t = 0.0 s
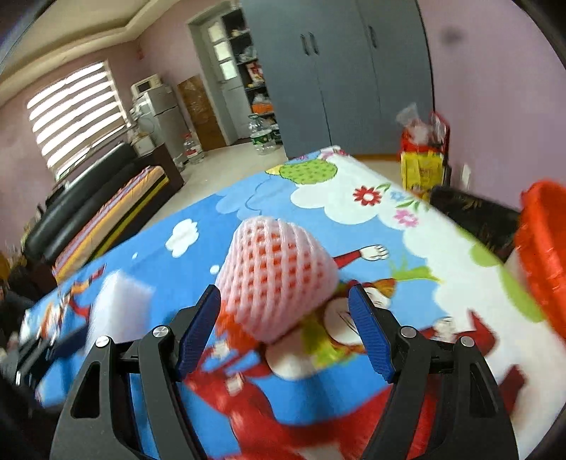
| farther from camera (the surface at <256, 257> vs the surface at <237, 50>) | The surface at <237, 50> |
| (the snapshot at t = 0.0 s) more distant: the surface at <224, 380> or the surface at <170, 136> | The surface at <170, 136> |
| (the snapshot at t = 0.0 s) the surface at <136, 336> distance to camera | 133 mm |
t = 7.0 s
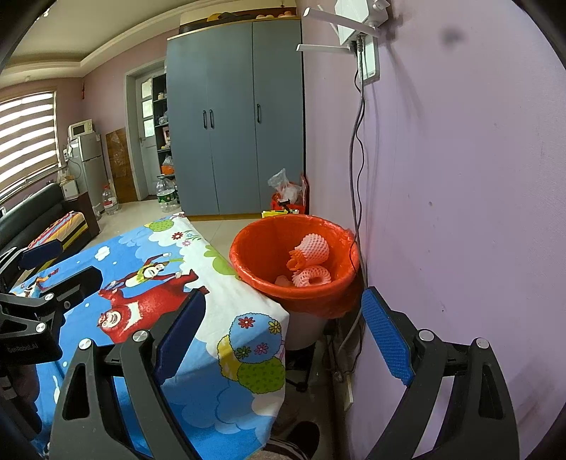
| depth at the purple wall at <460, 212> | 142 mm |
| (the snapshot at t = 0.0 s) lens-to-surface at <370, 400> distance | 103 mm |
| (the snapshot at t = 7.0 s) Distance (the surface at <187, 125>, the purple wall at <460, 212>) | 2013 mm |
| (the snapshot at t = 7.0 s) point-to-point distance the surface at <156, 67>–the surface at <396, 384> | 3705 mm |
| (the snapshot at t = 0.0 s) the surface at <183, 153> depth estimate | 2859 mm |
